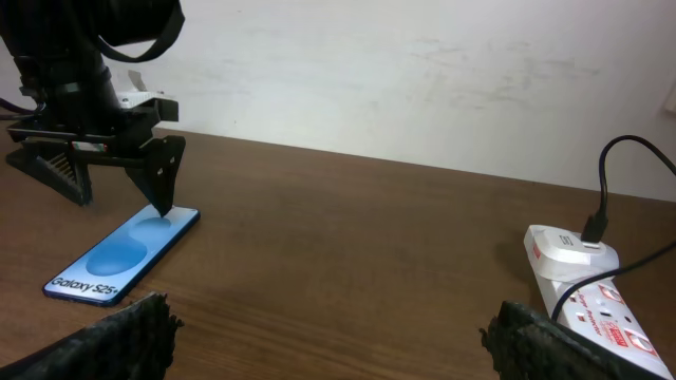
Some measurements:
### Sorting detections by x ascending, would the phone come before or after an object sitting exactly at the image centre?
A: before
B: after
A

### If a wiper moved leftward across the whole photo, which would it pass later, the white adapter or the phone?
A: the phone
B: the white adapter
A

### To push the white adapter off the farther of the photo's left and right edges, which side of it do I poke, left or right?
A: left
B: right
B

